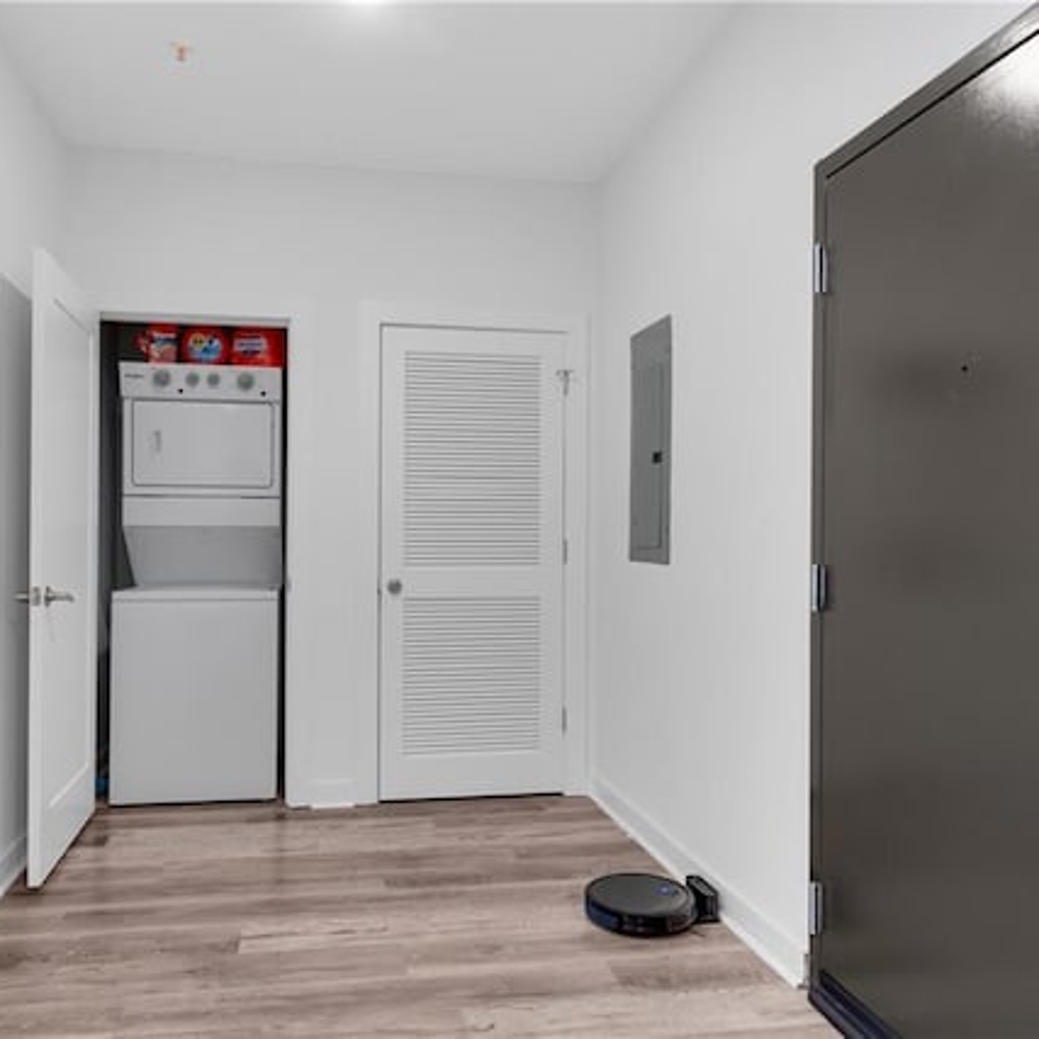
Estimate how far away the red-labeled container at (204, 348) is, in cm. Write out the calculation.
Edge pixels: (181, 346), (227, 346)
Actual span ≈ 20.9 cm
Span in pixels = 227 - 181 = 46 px
Focal length ≈ 880 px
Depth = focal length × actual span / span in pixels = 880 × 20.9 / 46 = 399.8 cm
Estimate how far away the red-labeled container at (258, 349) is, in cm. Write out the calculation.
Edge pixels: (230, 347), (286, 347)
Actual span ≈ 25.3 cm
Span in pixels = 286 - 230 = 56 px
Depth = focal length × actual span / span in pixels = 880 × 25.3 / 56 = 397.6 cm
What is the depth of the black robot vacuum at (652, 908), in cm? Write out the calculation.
Edge pixels: (583, 904), (720, 904)
Actual span ≈ 38.6 cm
Span in pixels = 720 - 583 = 137 px
Depth = focal length × actual span / span in pixels = 880 × 38.6 / 137 = 247.9 cm
